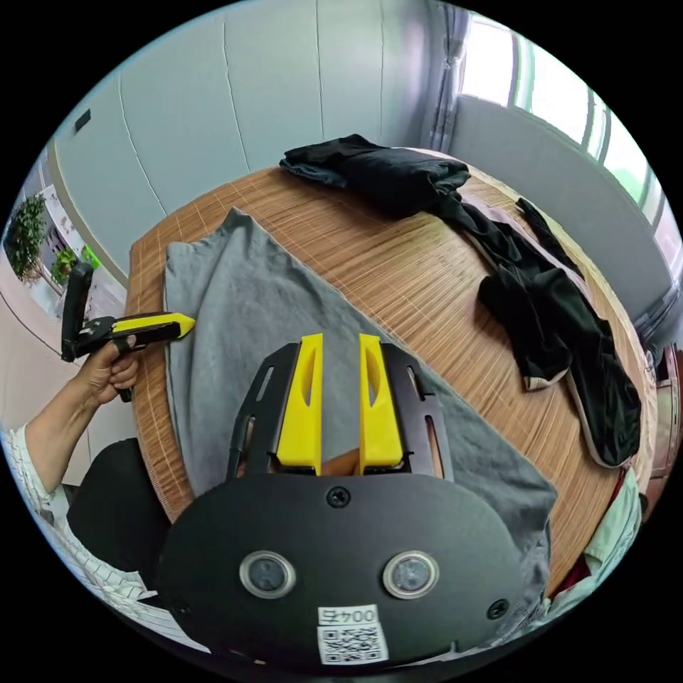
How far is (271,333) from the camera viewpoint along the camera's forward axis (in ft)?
0.855

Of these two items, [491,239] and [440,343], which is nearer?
[440,343]

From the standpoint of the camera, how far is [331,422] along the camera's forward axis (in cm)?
21.1

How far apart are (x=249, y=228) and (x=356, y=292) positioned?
283 mm

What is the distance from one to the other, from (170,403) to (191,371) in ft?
0.182

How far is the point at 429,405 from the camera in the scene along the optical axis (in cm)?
7.5

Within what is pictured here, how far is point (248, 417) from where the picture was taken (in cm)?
7.2

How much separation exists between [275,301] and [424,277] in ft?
0.826

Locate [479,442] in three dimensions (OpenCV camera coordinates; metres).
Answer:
(0.171, 0.121, 0.197)

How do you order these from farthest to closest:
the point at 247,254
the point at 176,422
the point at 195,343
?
the point at 247,254
the point at 195,343
the point at 176,422

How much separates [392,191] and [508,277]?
296 millimetres

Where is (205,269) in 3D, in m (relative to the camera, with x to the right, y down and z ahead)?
(-0.271, -0.152, 0.317)

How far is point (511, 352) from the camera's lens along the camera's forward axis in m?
0.264

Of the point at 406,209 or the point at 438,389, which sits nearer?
the point at 438,389

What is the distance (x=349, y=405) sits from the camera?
22.1cm

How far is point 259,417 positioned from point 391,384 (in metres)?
0.057

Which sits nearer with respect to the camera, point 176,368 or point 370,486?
point 370,486

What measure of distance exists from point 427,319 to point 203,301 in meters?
0.366

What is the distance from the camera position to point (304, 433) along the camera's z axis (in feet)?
0.219

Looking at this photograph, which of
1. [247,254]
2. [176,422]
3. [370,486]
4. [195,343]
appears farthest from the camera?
[247,254]

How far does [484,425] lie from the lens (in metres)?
0.206

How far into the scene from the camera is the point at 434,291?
306mm

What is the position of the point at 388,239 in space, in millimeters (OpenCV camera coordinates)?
(91, -215, 359)
